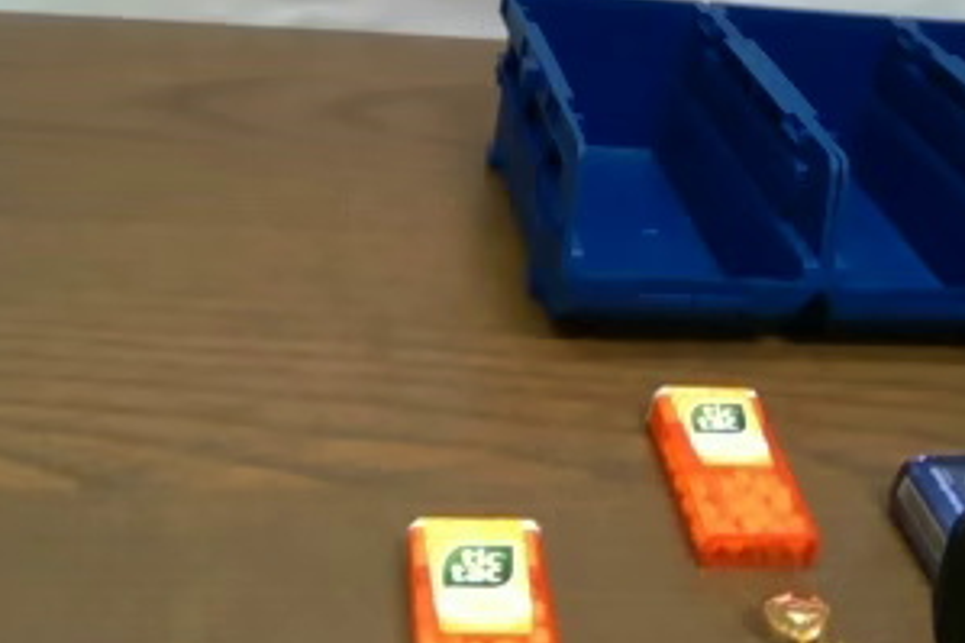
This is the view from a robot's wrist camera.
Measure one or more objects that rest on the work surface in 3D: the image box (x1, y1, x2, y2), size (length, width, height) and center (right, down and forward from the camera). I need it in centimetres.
- orange tic tac box: [649, 388, 820, 569], [5.7, 3.7, 1.7], [7.7, 5.0, 34.9] cm

